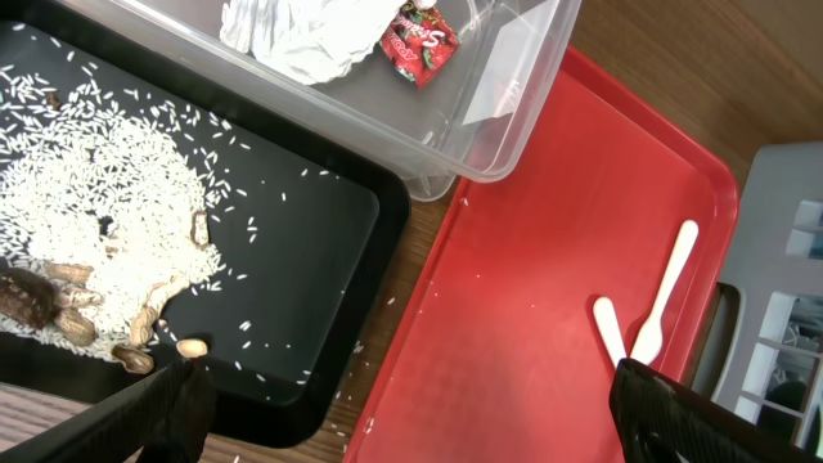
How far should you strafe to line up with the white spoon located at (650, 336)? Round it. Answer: 23 cm right
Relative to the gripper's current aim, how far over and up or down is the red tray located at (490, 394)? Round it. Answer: 6 cm right, 20 cm down
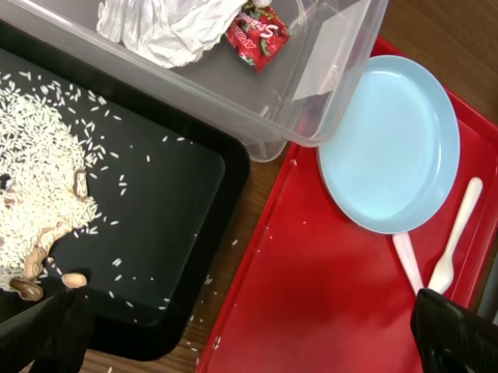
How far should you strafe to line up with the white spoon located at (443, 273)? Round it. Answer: 23 cm right
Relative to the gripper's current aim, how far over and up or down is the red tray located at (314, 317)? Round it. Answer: 6 cm right, 20 cm down
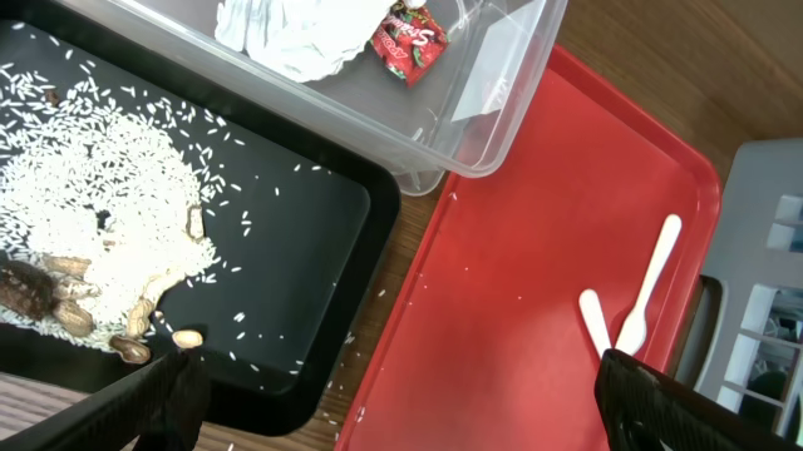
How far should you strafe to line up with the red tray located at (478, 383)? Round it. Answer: 6 cm right
